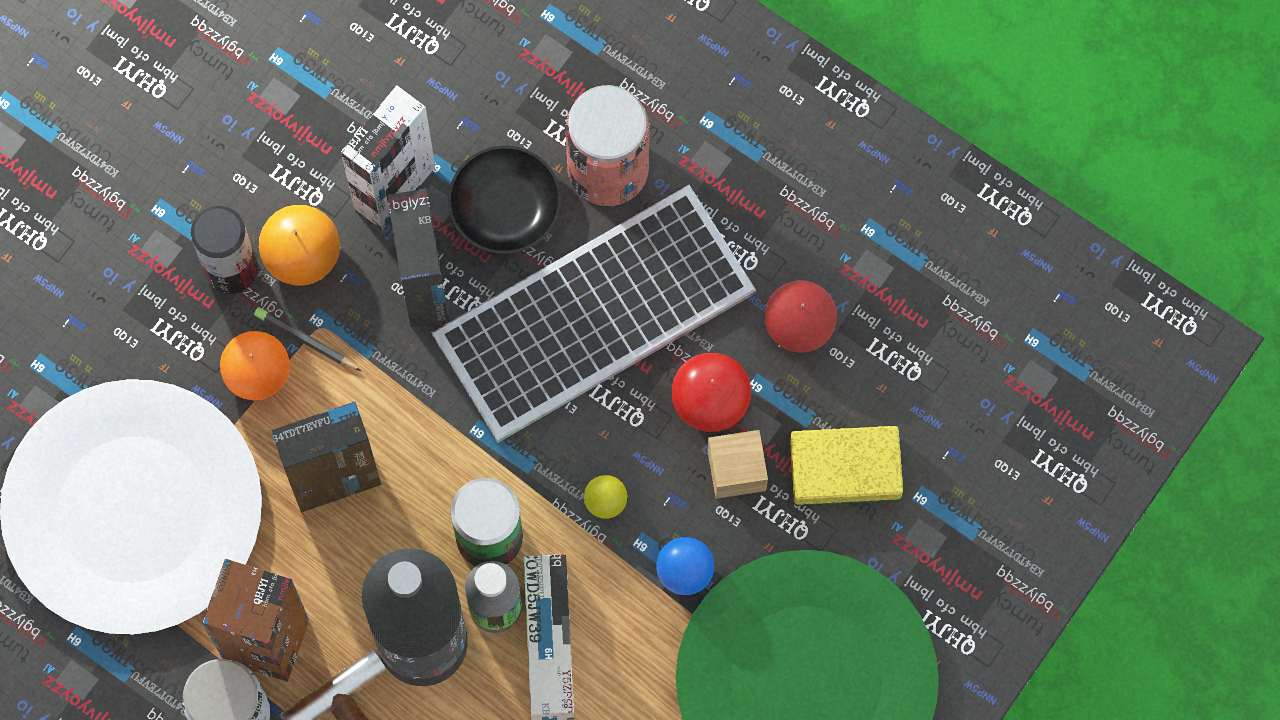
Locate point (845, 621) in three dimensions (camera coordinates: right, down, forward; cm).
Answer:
(20.2, 25.7, 362.9)

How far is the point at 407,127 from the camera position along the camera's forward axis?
3.564 m

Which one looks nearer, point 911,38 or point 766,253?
point 766,253

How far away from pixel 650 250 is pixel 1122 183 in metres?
1.075

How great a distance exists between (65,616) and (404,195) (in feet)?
1.738

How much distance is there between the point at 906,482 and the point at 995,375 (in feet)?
0.468

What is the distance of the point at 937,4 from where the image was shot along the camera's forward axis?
15.308ft

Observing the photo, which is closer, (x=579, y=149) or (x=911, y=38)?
(x=579, y=149)

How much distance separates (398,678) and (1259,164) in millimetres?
1526

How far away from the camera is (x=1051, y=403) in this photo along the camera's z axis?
3692 millimetres

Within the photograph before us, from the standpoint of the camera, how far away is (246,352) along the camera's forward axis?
3.637m

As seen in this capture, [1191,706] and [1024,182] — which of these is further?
[1191,706]

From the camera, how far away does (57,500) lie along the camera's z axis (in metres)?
3.658

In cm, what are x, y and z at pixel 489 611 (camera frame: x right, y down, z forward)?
(-14.4, 24.0, 353.4)

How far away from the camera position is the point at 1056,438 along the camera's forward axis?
12.081 feet

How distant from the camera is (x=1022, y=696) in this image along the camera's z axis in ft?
14.558

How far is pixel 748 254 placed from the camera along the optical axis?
3.731 m
